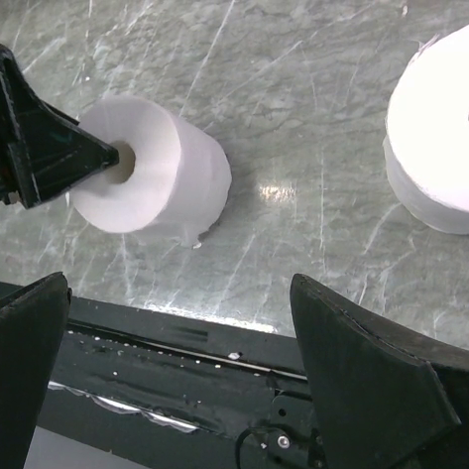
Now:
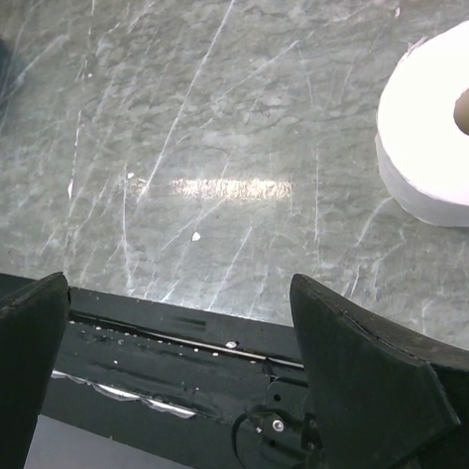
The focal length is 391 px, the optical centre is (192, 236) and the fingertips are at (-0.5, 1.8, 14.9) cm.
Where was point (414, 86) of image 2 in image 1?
[426, 88]
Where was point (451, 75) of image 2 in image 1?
[466, 76]
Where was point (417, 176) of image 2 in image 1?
[430, 183]
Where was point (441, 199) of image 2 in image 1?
[456, 207]
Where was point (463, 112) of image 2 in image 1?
out of view
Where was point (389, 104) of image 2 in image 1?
[400, 106]
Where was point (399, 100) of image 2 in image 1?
[409, 102]
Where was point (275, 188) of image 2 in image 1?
[278, 194]
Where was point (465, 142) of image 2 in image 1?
out of view
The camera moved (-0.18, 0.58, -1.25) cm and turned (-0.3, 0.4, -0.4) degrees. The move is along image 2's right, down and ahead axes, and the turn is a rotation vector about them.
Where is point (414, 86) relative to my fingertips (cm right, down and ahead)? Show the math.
Match in image 1: (426, 88)
Lens distortion: small
Without the rotation = (426, 88) rotated by (0.3, -0.4, 0.4) degrees = (424, 88)
Disparity in x = 424 - 414 = 10 px
Pixels from centre = 424 - 192 = 232 px
Depth = (focal length * move right - pixels from centre * move ahead) / disparity = (391 * (-0.18) - 232 * (-1.25)) / 10 = (-70.38 - (-290)) / 10 = 219.62 / 10 = 22.0 cm
Right of the camera ~ 12.7 cm
Down from the camera ~ -8.5 cm
Offset = (right, down, depth) - fingertips = (12.7, -8.5, 22.0) - (-0.5, 1.8, 14.9) = (13.2, -10.3, 7.1) cm
Between the fingers? no
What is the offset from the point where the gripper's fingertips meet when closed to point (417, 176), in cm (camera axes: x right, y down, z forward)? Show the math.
Match in image 1: (430, 183)
Lens distortion: small
Without the rotation = (430, 183) rotated by (0.3, -0.4, 0.4) degrees = (427, 183)
Disparity in x = 427 - 417 = 10 px
Pixels from centre = 427 - 192 = 235 px
Depth = (focal length * move right - pixels from centre * move ahead) / disparity = (391 * (-0.18) - 235 * (-1.25)) / 10 = (-70.38 - (-293.75)) / 10 = 223.37 / 10 = 22.3 cm
Right of the camera ~ 13.0 cm
Down from the camera ~ -3.4 cm
Offset = (right, down, depth) - fingertips = (13.0, -3.4, 22.3) - (-0.5, 1.8, 14.9) = (13.5, -5.2, 7.4) cm
Between the fingers? no
